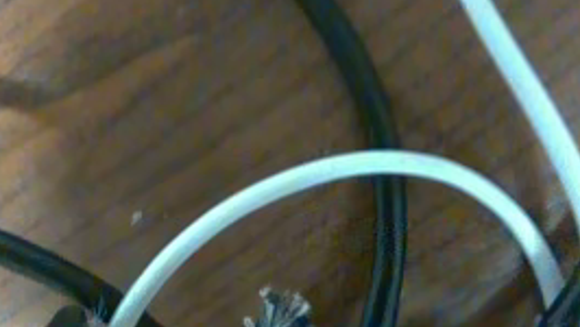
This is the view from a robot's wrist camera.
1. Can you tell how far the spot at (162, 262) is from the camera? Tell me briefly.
I'd estimate 11.0 centimeters.
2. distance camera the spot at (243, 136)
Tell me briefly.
Roughly 11.3 centimeters.
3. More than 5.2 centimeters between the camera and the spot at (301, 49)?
Yes.
